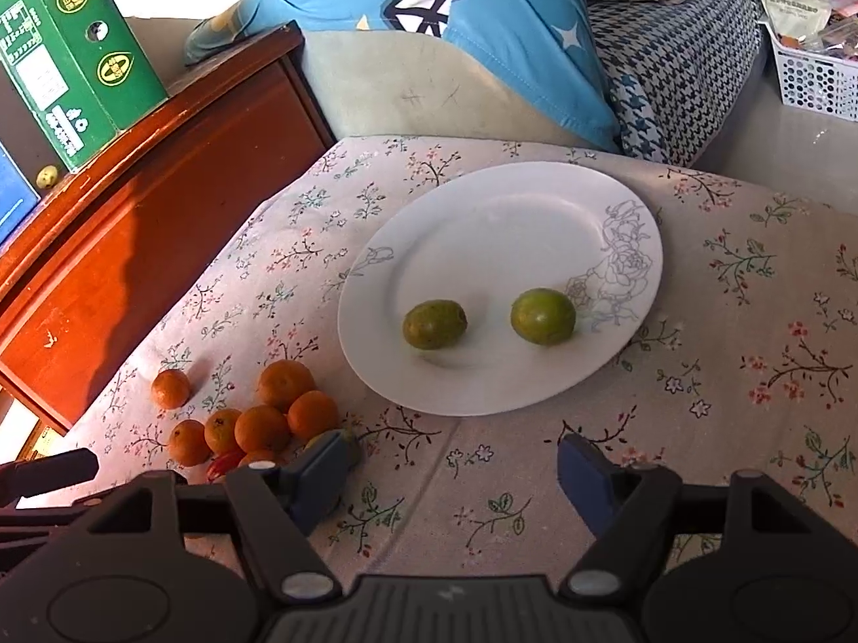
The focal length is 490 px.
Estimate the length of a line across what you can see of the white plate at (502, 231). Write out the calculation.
Actual size: about 19.8 cm
Opposite edges: (345, 354), (655, 223)
Size in the image = sqrt((655 - 345)^2 + (354 - 223)^2) = 337 px
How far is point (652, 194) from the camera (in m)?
0.297
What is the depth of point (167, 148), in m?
0.391
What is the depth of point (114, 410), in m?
0.363
